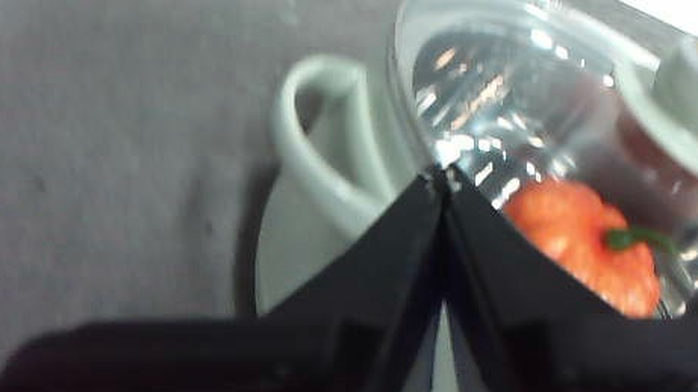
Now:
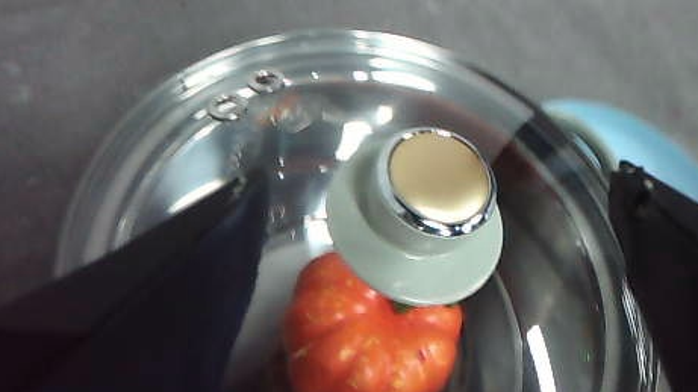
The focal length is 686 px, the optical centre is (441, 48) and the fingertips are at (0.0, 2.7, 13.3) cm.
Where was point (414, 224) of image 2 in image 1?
out of view
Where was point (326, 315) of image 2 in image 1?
[546, 206]
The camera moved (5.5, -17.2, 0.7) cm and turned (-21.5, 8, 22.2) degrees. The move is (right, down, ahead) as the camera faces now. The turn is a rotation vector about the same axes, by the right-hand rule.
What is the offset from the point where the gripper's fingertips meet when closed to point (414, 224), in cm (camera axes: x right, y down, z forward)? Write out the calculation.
Same point in image 1: out of view, so can't triangulate
Estimated depth ≈ 23.9 cm
Right of the camera = (x - centre x) × depth / focal length = (414 - 441) × 23.9 / 686 = -0.9 cm
Down from the camera = (y - centre y) × depth / focal length = (224 - 48) × 23.9 / 686 = 6.1 cm
From the fingertips = (right, down, depth) - fingertips = (-0.9, 6.1, 23.9) - (0.0, 2.7, 13.3) = (-0.9, 3.4, 10.6) cm
Would the fingertips close on that exact spot? no
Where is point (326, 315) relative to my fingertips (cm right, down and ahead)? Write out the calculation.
Same point in image 1: (546, 206)
Lens distortion: small
Corrected for the turn = (546, 206) rotated by (21.5, -8, -22.2) degrees = (452, -81)
Disparity in y = -81 - 315 = -396 px
Pixels from centre = -81 - 48 = -129 px
Depth = (focal length × move down - pixels from centre × move ahead) / disparity = (686 × (-17.2) - (-129) × 0.7) / (-396) = (-11799.2 - (-90.3)) / (-396) = -11708.9 / (-396) = 29.6 cm
Right of the camera = (x - centre x) × depth / focal length = (326 - 441) × 29.6 / 686 = -5.0 cm
Down from the camera = (y - centre y) × depth / focal length = (315 - 48) × 29.6 / 686 = 11.5 cm
From the fingertips = (right, down, depth) - fingertips = (-5.0, 11.5, 29.6) - (0.0, 2.7, 13.3) = (-5.0, 8.8, 16.3) cm
Would the fingertips close on that exact spot? no
